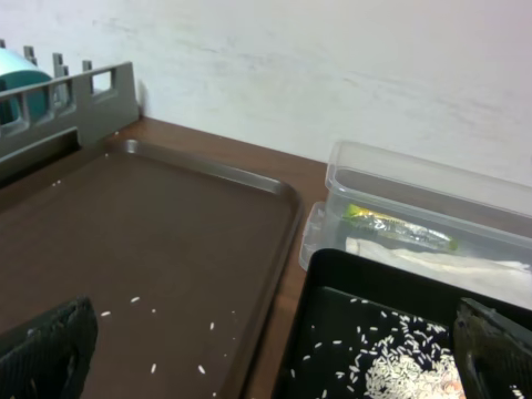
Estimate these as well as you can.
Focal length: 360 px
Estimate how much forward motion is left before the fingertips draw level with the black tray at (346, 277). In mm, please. 214 millimeters.
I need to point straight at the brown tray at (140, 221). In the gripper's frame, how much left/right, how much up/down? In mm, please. 141 millimeters left, 114 millimeters down.
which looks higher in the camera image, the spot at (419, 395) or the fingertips The fingertips.
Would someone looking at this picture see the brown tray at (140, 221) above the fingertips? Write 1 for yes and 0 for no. 1.
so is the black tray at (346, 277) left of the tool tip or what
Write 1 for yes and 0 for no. 0
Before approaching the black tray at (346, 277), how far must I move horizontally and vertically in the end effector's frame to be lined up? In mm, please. 74 millimeters right, 144 millimeters down.
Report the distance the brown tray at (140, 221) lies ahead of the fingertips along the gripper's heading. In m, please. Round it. 0.27 meters.
